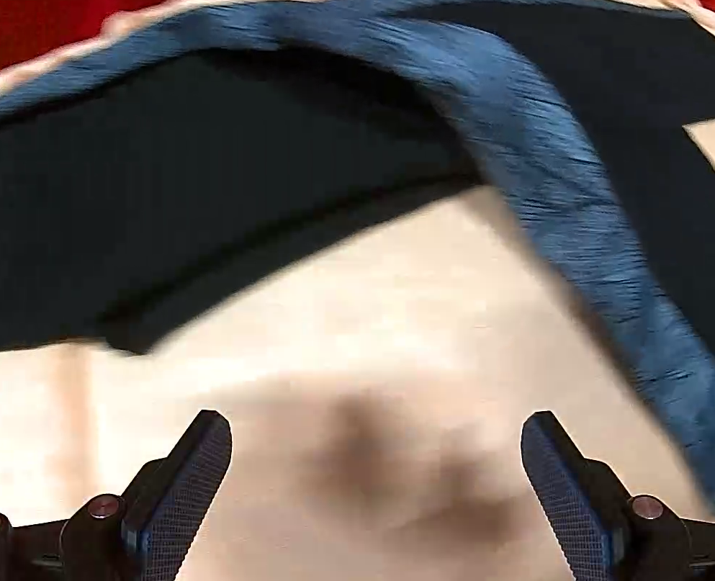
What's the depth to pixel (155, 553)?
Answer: 0.066 m
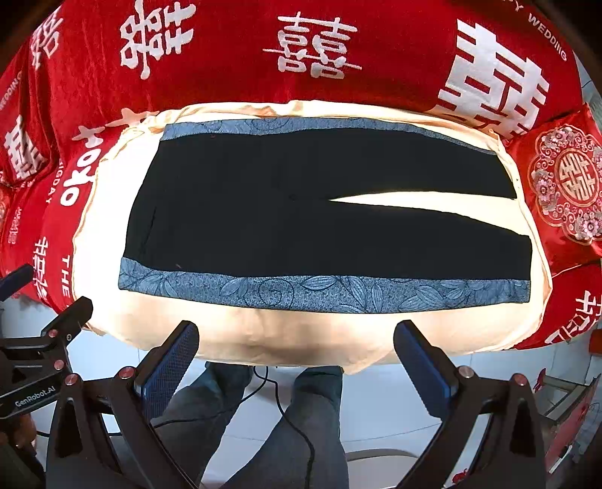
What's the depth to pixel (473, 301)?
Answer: 0.307 m
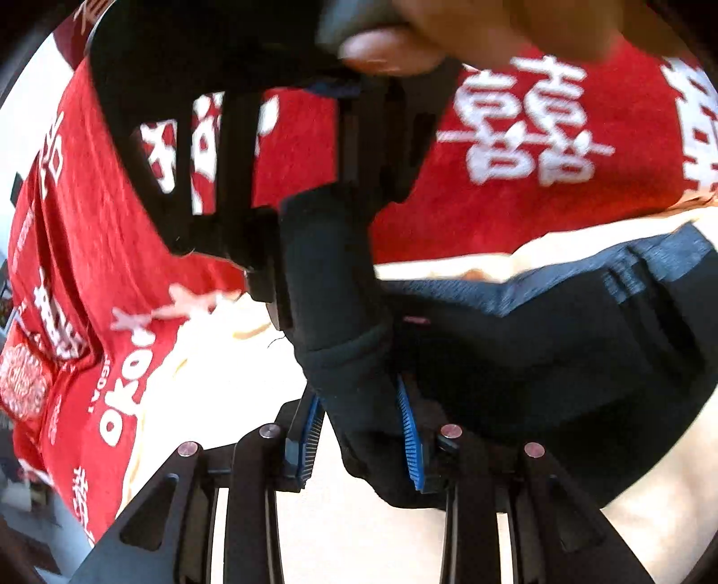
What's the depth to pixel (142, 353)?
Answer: 0.387 m
